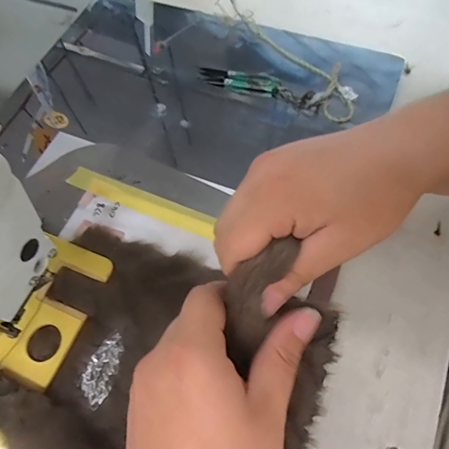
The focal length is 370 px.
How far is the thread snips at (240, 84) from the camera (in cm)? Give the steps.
Endpoints: (199, 74), (281, 85)
Real span ≈ 10.3 cm
Span in pixels = √((281 − 199)² + (85 − 74)²) = 83 px
Distance = focal length × real span / span in pixels = 370 × 10.3 / 83 = 45.9 cm
